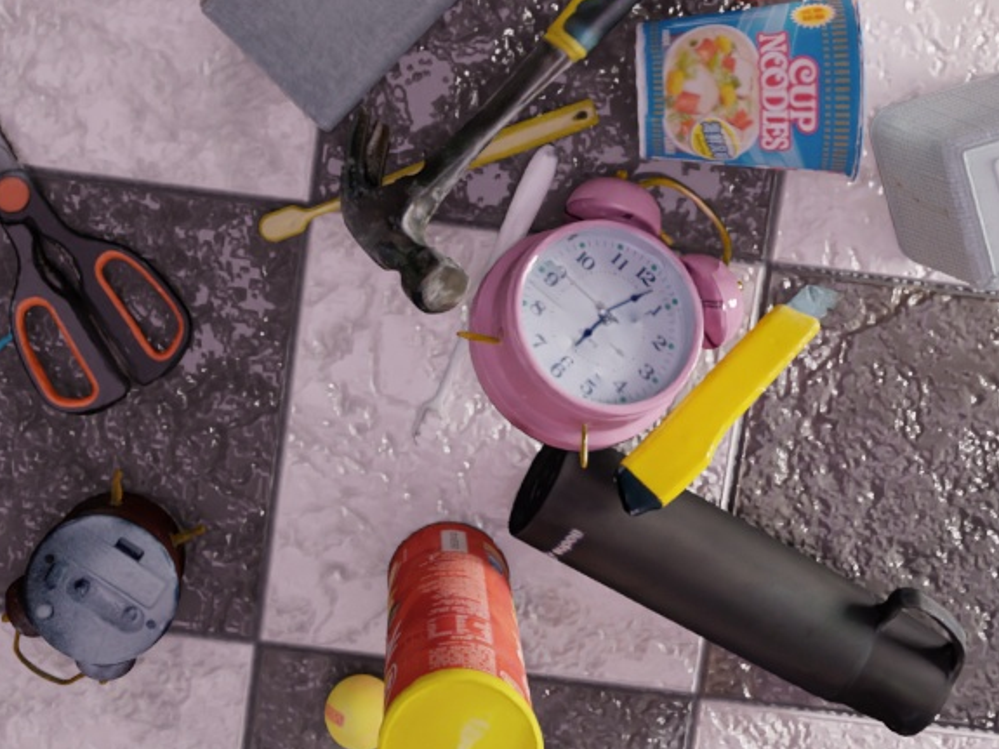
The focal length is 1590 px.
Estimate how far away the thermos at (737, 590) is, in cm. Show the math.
Opposite edges: (521, 483), (953, 685)
Real size across the line of sight ≈ 25.5 cm
Size in the image = √((953 − 521)² + (685 − 483)²) = 477 px
Distance = focal length × real size / size in the image = 1590 × 25.5 / 477 = 85.0 cm
